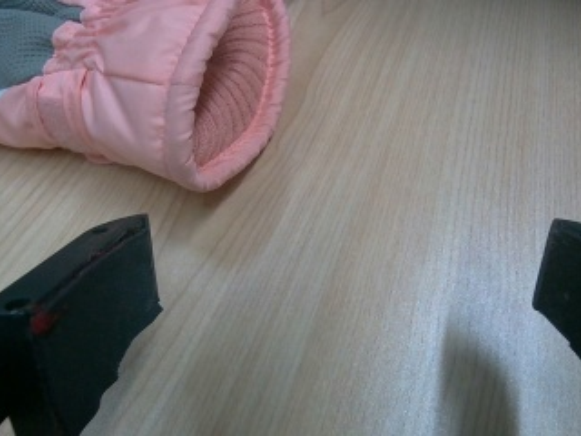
depth from camera for the spot at (474, 95)
Give it in meters. No need to be exact. Digits only.
Answer:
0.16
depth from camera for the spot at (169, 302)
Give it in meters. No need to be exact. Digits only.
Answer:
0.12
depth from camera for the spot at (278, 309)
Give it in meters. No need to be exact. Digits only.
Answer:
0.11
depth from camera for the spot at (298, 137)
Give it in meters. No need to be exact. Digits only.
Answer:
0.15
depth from camera for the spot at (496, 362)
Give it in meters. No need to be exact. Digits only.
Answer:
0.10
depth from camera for the spot at (175, 404)
Give it in meters. No need to be exact. Digits only.
Answer:
0.10
Is the gap between the camera and the spot at (389, 209) smaller than 0.058 m?
Answer:
Nope.
